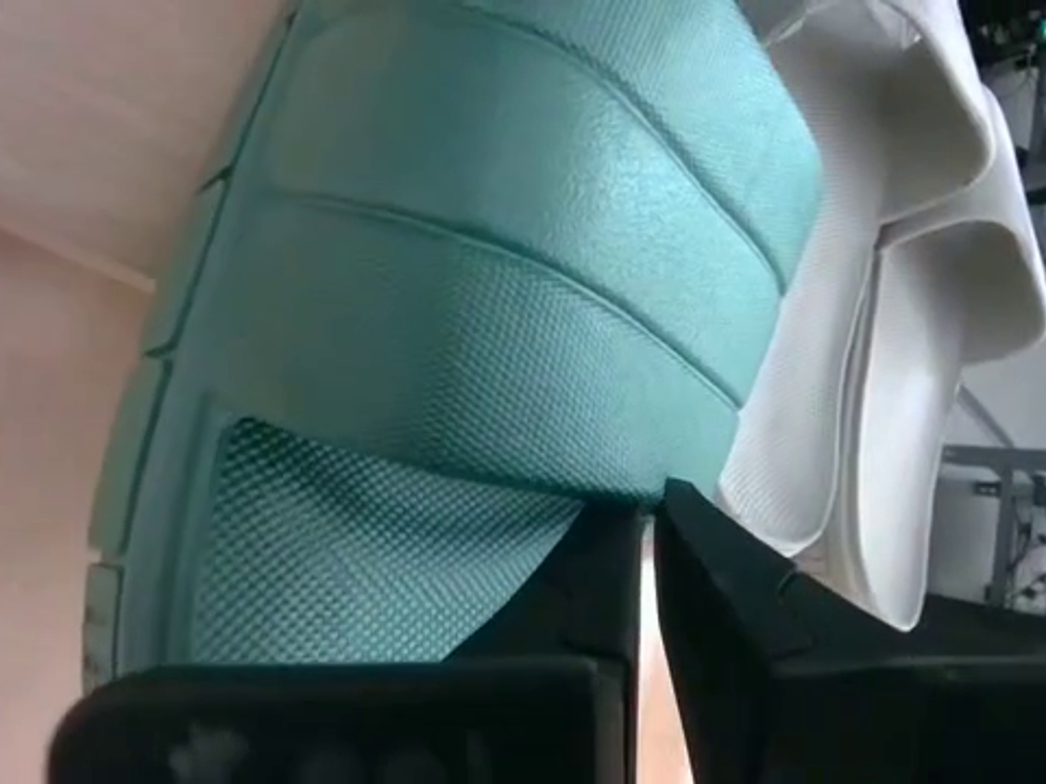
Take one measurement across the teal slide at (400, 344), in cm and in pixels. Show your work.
Physical size ≈ 10.3 cm
Edge pixels: (144, 344), (765, 344)
Size in the image = 765 − 144 = 621 px
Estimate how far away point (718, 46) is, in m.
0.114
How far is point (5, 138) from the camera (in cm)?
10.1
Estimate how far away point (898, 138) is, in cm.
22.0
